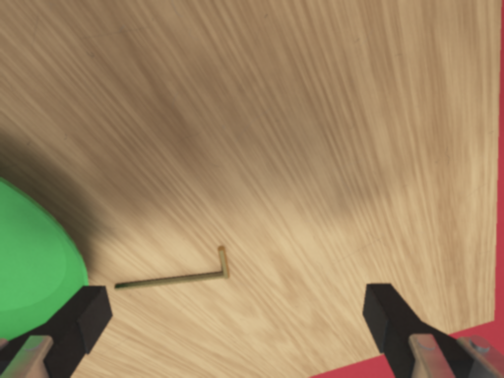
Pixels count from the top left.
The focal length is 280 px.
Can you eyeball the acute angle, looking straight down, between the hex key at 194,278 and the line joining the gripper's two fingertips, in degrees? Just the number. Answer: 2
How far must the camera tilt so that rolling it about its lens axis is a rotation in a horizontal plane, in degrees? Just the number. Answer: 36
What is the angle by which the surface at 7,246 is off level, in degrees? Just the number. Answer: 0
